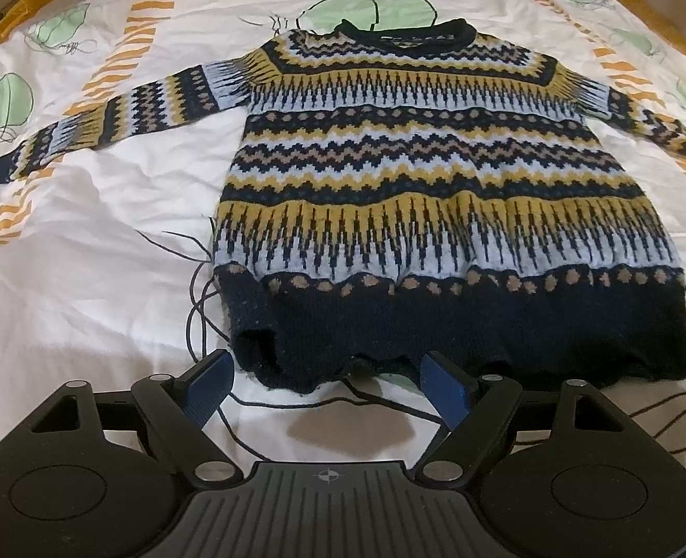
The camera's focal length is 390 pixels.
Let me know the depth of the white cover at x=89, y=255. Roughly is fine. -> Roughly 0.20 meters.
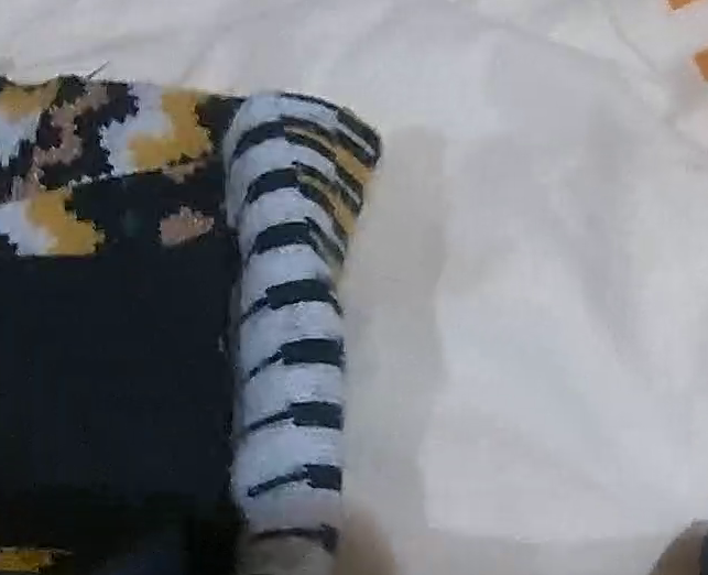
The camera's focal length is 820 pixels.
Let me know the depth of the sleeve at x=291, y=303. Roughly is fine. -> Roughly 0.15 meters.
